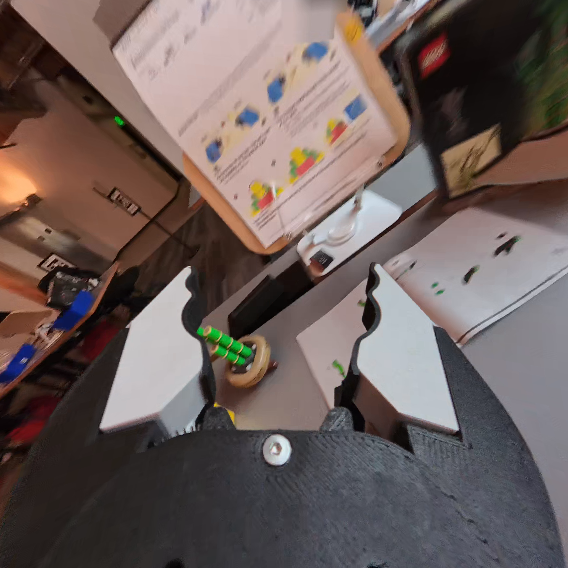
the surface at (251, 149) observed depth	15.4 inches
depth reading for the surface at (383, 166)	15.3 inches
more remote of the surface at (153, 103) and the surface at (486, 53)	The surface at (153, 103)
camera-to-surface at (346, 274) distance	19.2 inches
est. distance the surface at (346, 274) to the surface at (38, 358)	103.1 inches
